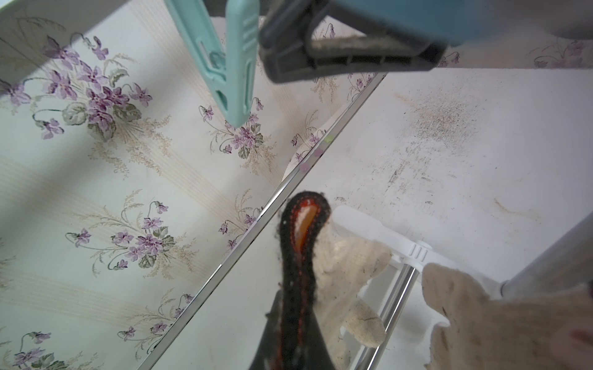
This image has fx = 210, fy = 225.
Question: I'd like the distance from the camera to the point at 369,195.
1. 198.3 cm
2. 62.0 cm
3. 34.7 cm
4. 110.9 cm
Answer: 3. 34.7 cm

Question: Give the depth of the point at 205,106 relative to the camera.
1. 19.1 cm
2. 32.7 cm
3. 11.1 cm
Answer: 2. 32.7 cm

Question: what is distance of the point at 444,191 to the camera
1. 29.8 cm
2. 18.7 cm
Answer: 1. 29.8 cm

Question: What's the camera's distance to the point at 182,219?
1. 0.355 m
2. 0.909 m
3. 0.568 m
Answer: 1. 0.355 m

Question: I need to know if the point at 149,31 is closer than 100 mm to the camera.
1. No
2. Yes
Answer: 1. No

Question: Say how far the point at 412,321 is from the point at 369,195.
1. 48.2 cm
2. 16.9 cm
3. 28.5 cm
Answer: 2. 16.9 cm

